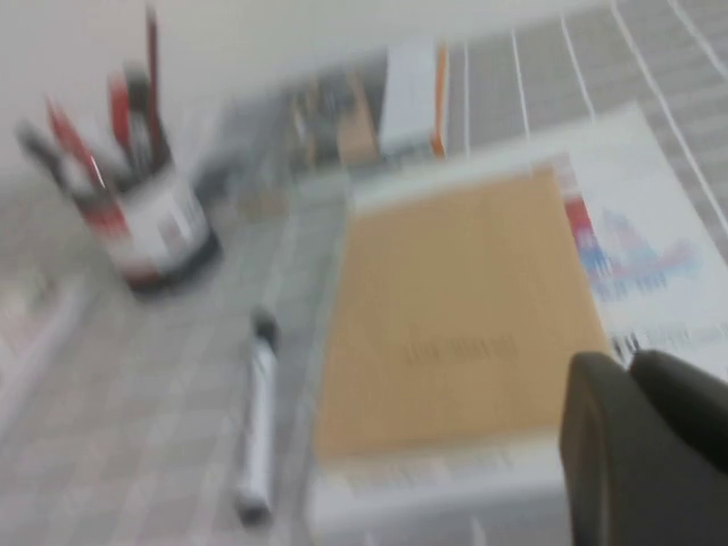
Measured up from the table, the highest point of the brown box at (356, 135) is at 0.033 metres.
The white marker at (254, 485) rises 0.016 metres from the table.
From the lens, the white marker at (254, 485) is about 0.345 metres away.
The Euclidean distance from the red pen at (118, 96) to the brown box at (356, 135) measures 0.193 metres.
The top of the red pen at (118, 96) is 0.147 metres above the table.
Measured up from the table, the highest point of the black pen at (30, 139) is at 0.146 metres.
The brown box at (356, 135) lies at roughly 0.591 metres from the camera.
